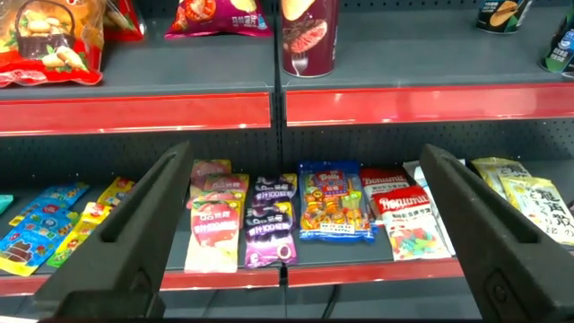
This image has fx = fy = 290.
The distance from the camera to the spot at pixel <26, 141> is 700 millimeters.
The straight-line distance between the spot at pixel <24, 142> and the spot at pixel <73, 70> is 532 millimeters.
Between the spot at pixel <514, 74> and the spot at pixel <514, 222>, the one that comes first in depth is the spot at pixel <514, 222>.
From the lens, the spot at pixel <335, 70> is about 344 millimeters away.
